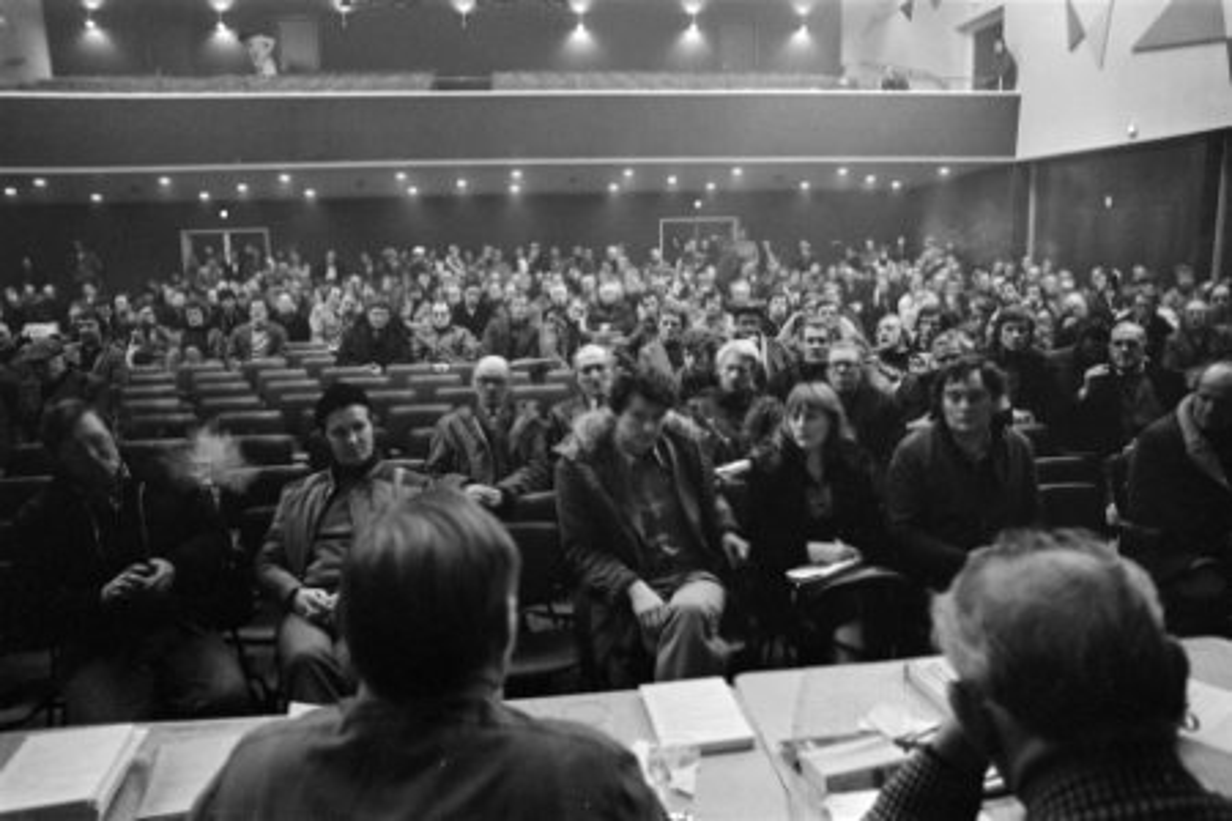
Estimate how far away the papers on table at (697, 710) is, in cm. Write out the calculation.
Edge pixels: (638, 691), (753, 745)
Real span ~ 25.6 cm
Span in pixels = sqrt((753 - 638)**2 + (745 - 691)**2) = 127 px
Focal length ~ 920 px
Distance from the camera = focal length * real span / span in pixels = 920 * 25.6 / 127 = 185.4 cm
